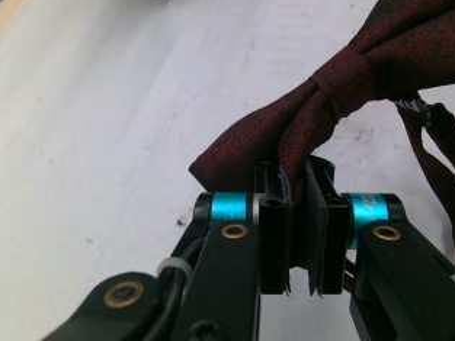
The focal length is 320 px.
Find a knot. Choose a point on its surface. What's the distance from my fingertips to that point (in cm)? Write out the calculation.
Where the fingertips would meet: pixel (287, 187), depth ≈ 11.4 cm
Knot: pixel (342, 77), depth ≈ 8.5 cm
Ahead = object depth - fingertip depth = 8.5 - 11.4 = -2.9 cm
Right of the fingertips ≈ 1.3 cm
Down from the fingertips ≈ -3.2 cm
Straight-line distance = sqrt(ahead^2 + right^2 + down^2) = sqrt((-2.9)^2 + 1.3^2 + (-3.2)^2) = 4.5 cm
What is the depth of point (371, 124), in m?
0.188
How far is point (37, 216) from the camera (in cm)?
20.1
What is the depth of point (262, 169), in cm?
9.1
